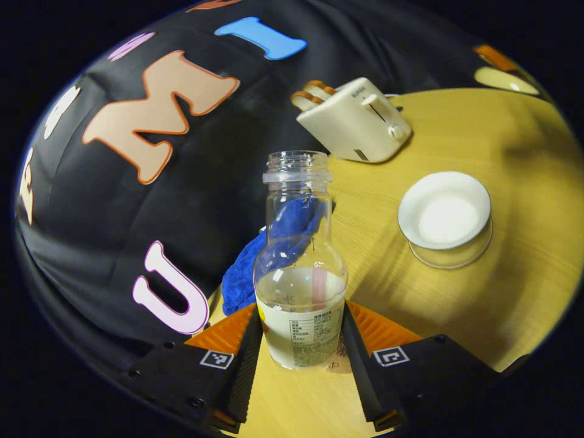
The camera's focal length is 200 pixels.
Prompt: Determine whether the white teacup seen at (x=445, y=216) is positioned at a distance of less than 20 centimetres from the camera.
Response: Yes

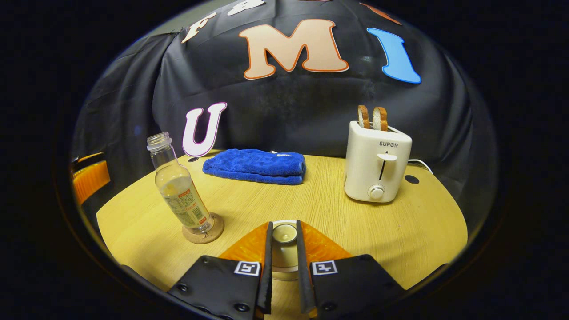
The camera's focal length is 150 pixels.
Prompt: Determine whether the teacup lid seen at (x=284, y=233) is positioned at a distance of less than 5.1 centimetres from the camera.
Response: No

